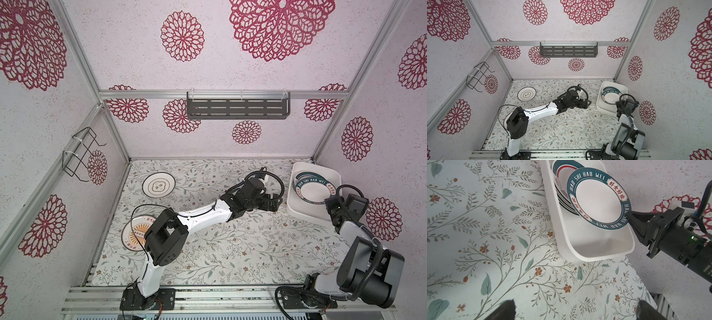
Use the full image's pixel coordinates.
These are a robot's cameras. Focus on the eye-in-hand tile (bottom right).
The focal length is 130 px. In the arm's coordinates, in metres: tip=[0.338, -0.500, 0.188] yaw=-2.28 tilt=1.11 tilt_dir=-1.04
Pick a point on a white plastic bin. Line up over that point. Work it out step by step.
White plastic bin: pixel (561, 231)
Where the gripper would land: (520, 312)
Gap right in the image ≈ 0.038 m
Gap up in the image ≈ 0.138 m
Image right, in the arm's axes = (cos(yaw), sin(yaw)) = (cos(-2.28), sin(-2.28)) = (-0.651, -0.759)
Image up, in the arm's axes = (-sin(yaw), cos(yaw)) = (0.759, -0.651)
Move = gap right × image right + gap up × image up = 0.038 × (-0.651, -0.759) + 0.138 × (0.759, -0.651) = (0.080, -0.119) m
New position = tip + move = (0.338, -0.500) + (0.080, -0.119) = (0.418, -0.619) m
Length of the move = √(0.080² + (-0.119)²) = 0.143 m
Lined up to begin with (within 0.02 m)? 0.143 ≥ 0.02, so no
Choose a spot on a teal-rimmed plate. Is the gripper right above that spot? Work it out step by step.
Teal-rimmed plate: pixel (598, 199)
Where the gripper would land: (520, 312)
Gap right in the image ≈ 0.123 m
Gap up in the image ≈ 0.242 m
Image right, in the arm's axes = (cos(yaw), sin(yaw)) = (cos(-2.28), sin(-2.28)) = (-0.651, -0.759)
Image up, in the arm's axes = (-sin(yaw), cos(yaw)) = (0.759, -0.651)
Move = gap right × image right + gap up × image up = 0.123 × (-0.651, -0.759) + 0.242 × (0.759, -0.651) = (0.104, -0.251) m
New position = tip + move = (0.338, -0.500) + (0.104, -0.251) = (0.442, -0.751) m
Length of the move = √(0.104² + (-0.251)²) = 0.272 m
Lined up (within 0.02 m)? 0.272 ≥ 0.02, so no
